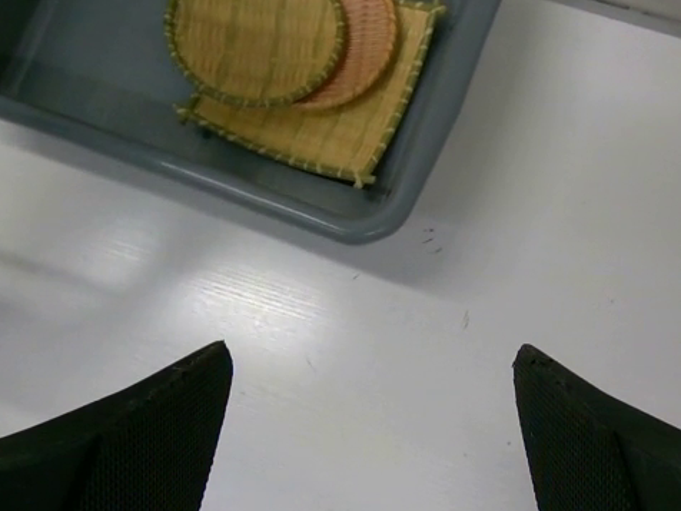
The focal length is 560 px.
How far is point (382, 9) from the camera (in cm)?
56.6
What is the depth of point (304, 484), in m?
0.537
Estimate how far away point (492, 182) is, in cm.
57.9
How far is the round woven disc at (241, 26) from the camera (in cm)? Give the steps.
Actual size ≈ 17.9 cm
Edges: (166, 26), (345, 26)
Apparent size = 345 - 166 = 179 px
Depth = focal length * actual size / apparent size = 560 * 17.9 / 179 = 56.0 cm
